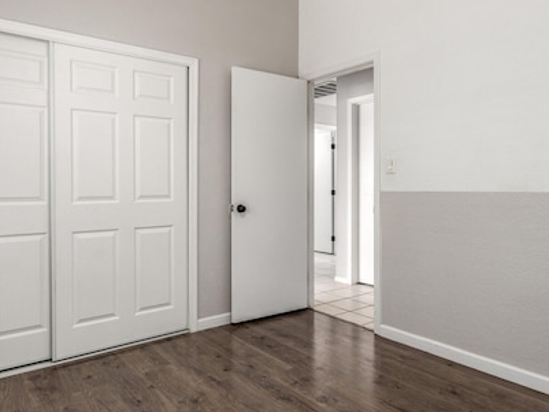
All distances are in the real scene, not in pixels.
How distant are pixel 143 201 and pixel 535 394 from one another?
264 cm

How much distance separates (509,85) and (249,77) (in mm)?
1861

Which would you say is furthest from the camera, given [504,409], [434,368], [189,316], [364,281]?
[364,281]

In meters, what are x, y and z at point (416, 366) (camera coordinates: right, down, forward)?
(0.88, 0.99, 2.67)

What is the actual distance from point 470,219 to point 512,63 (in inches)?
36.6

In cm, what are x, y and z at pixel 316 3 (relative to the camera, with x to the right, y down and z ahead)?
(37, -177, 359)

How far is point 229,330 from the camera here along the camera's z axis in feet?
10.9

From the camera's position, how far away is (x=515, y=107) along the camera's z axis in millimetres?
2378

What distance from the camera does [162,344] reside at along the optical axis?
3033 mm

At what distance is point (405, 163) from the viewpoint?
9.65ft

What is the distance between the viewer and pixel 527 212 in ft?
7.75

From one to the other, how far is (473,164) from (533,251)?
0.59 meters

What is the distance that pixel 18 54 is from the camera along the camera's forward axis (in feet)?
8.23

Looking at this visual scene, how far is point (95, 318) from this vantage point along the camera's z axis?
2.84 metres

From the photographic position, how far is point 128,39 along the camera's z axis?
2.88m

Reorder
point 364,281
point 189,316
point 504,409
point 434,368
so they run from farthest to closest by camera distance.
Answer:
point 364,281
point 189,316
point 434,368
point 504,409

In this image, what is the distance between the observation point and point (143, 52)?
2930 millimetres

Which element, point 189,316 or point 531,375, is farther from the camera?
point 189,316

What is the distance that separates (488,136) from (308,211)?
1699 millimetres

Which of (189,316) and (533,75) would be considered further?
(189,316)

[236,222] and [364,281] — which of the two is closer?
[236,222]

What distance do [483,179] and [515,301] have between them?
0.71 m

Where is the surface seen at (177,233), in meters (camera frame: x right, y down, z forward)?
(-0.75, 0.20, 3.19)
